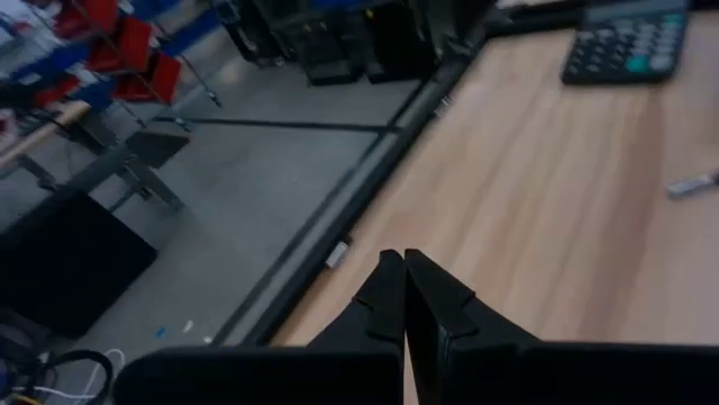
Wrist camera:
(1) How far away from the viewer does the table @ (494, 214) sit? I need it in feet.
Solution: 1.2ft
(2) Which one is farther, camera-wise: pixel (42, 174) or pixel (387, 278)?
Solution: Pixel (42, 174)
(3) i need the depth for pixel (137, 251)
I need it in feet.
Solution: 7.0ft
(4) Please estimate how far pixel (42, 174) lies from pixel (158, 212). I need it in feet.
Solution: 3.9ft
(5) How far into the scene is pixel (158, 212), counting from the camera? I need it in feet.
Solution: 8.6ft
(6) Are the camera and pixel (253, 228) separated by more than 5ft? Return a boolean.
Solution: True
